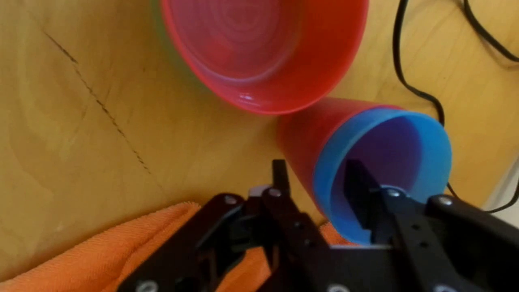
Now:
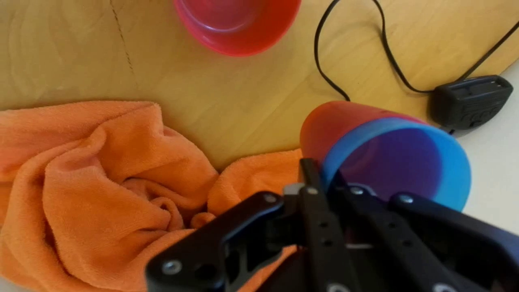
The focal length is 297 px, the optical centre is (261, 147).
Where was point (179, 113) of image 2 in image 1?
hidden
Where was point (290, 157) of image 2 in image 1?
hidden
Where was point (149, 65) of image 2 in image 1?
[169, 156]
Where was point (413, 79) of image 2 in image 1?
[512, 47]
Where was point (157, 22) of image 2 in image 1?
[162, 95]
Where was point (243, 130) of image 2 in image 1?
hidden
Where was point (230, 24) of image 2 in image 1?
[265, 63]
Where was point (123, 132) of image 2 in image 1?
hidden
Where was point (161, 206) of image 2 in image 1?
out of view
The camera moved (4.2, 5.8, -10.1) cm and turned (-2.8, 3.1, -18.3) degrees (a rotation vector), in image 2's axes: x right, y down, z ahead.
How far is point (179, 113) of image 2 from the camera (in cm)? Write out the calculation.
Same point in image 1: hidden, so can't triangulate
Depth by eye ≈ 34.3 cm
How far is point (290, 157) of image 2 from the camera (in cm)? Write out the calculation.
Same point in image 1: hidden, so can't triangulate
Depth by eye ≈ 38.6 cm
